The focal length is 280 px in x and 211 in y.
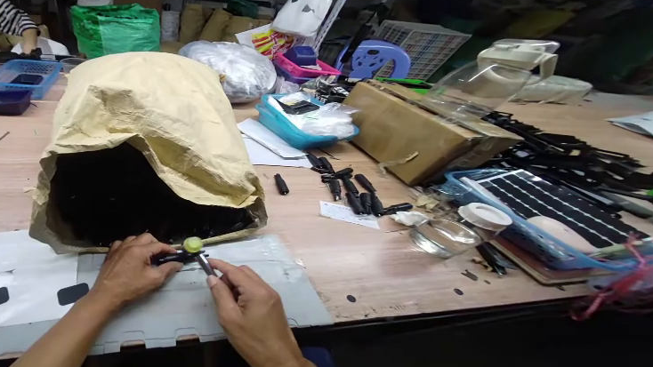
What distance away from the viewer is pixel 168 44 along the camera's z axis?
3.210 m

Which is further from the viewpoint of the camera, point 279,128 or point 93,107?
point 279,128

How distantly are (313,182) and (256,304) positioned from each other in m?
0.438

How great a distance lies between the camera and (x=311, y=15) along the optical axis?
1097 mm

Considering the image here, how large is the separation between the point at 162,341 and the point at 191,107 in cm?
43.6

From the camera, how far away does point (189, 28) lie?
3023mm

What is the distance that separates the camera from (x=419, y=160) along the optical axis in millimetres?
804

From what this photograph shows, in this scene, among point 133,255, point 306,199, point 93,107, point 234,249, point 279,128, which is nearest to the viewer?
point 93,107

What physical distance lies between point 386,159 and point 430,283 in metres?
0.384

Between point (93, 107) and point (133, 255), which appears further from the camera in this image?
point (133, 255)

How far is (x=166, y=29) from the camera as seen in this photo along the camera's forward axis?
120.77 inches

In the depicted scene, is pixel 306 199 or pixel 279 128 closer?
pixel 306 199

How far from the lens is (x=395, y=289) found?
567mm

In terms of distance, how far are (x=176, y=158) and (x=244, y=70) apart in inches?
24.75

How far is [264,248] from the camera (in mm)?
501

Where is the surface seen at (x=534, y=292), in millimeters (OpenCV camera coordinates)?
(293, 230, 712)

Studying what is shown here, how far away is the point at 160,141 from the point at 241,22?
3.126 m

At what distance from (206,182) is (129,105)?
0.189 metres

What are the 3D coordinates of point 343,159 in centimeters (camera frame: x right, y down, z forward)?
(4.1, -8.3, 86.0)

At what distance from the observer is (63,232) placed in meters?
0.307

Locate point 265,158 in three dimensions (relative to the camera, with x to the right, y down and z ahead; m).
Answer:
(-0.135, -0.078, 0.730)

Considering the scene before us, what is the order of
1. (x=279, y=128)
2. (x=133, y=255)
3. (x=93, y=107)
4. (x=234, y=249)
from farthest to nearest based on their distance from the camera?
(x=279, y=128) → (x=234, y=249) → (x=133, y=255) → (x=93, y=107)

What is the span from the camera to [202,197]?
1.297 feet
